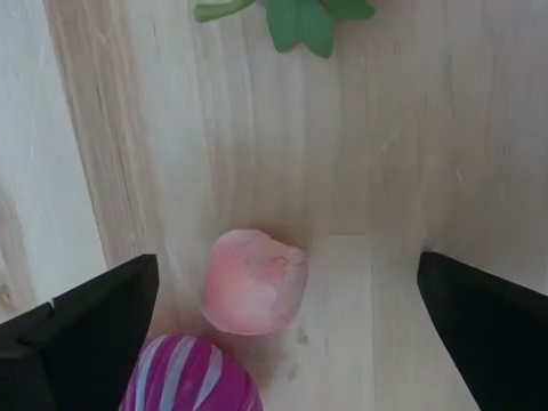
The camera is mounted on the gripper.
pixel (243, 270) depth: 10 centimeters
measured depth of pixel (255, 114): 10 centimeters
depth of pixel (287, 192): 11 centimeters
depth to pixel (424, 167): 10 centimeters
pixel (452, 206) camera depth: 10 centimeters
lens-to-pixel (336, 38) distance: 9 centimeters
pixel (262, 103) z distance from camera: 10 centimeters
spatial distance pixel (243, 270) to pixel (255, 114): 4 centimeters
